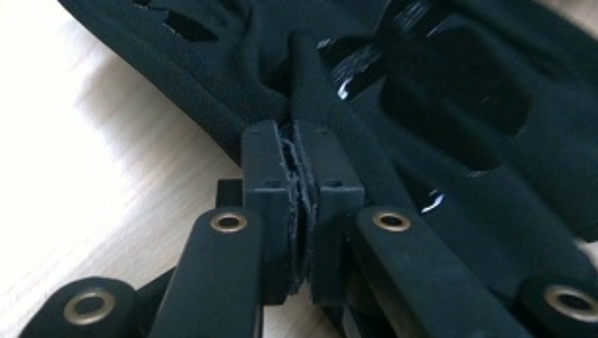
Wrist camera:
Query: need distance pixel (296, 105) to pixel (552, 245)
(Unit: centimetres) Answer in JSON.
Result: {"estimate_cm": 8.7}
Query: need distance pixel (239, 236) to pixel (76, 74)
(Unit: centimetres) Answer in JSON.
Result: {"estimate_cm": 9.7}
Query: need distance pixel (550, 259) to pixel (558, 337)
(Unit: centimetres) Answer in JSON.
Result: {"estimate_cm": 8.7}
